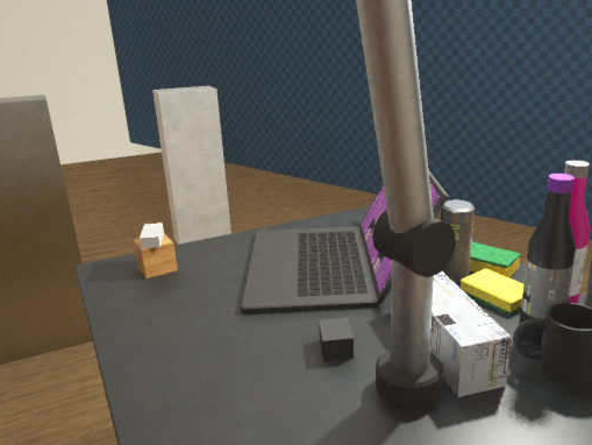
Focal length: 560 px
> Give the depth of the block located at (156, 258) relative to the camera. Report lengths in millimetres.
Approx. 995 millimeters
> I want to know how far the laptop located at (322, 266) is from the mug located at (564, 344). Report lengths in millimetres.
Approx. 444 millimeters
> Point (512, 282) closer than 1000 millimeters to the lens? Answer yes or no.
Yes
> In three-dimensional space, how far apart are the block located at (156, 258) and point (512, 282), in millimetres?
Approx. 600 millimeters
> i need the depth for the can located at (463, 233)
Report lengths in millimetres.
Approx. 873 millimeters
